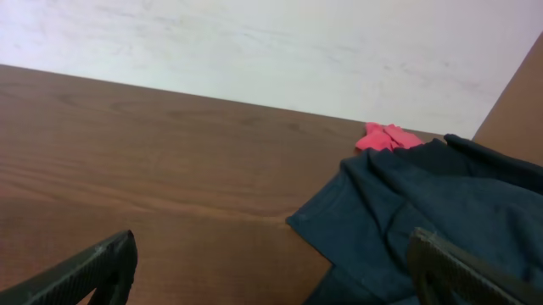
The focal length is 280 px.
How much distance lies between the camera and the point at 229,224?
0.31m

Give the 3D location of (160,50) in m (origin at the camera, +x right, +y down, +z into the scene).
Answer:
(-0.215, -0.200, 0.543)

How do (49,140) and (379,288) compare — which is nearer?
(379,288)

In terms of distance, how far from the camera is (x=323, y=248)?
0.30m

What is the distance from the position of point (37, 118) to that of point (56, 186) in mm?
180

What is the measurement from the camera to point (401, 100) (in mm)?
609

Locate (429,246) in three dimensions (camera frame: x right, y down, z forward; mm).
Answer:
(48, 28, 81)

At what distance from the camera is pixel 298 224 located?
32.4 cm

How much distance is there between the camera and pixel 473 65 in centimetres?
57.0

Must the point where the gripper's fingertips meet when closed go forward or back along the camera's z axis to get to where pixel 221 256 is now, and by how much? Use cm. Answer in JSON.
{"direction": "forward", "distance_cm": 18.0}

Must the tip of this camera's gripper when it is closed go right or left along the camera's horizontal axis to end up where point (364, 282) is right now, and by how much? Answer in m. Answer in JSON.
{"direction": "right", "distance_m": 0.094}

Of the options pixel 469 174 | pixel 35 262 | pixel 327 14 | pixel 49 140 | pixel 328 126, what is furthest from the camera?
pixel 328 126

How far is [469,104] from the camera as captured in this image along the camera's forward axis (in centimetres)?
61.6

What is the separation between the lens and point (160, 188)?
13.36 inches

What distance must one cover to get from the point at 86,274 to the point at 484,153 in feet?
1.82

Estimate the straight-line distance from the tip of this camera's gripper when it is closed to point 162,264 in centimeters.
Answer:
20.2

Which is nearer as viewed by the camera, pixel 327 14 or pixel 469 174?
pixel 469 174

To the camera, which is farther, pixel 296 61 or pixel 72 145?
pixel 296 61

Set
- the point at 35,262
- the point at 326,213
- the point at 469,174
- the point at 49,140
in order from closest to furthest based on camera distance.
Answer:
the point at 35,262
the point at 326,213
the point at 49,140
the point at 469,174

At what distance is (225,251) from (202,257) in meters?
0.02

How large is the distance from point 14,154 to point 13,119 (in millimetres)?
99

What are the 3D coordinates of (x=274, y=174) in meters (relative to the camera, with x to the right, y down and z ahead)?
(0.008, 0.033, 0.404)

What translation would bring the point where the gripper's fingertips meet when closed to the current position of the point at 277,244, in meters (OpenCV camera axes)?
(0.010, 0.067, 0.205)

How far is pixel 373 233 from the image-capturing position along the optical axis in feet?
1.04

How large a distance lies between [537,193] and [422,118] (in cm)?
28.6

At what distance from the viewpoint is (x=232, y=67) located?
0.56 meters

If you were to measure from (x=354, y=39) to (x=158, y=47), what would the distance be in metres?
0.39
